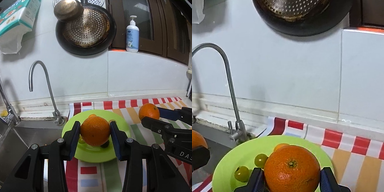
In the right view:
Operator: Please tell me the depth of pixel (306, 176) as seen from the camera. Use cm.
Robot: 9.6 cm
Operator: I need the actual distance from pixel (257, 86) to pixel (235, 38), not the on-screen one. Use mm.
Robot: 150 mm
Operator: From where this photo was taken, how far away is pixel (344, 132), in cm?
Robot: 37.1 cm
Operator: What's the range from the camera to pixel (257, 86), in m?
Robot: 0.466 m
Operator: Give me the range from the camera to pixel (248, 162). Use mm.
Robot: 326 mm
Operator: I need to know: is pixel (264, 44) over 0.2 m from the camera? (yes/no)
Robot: yes
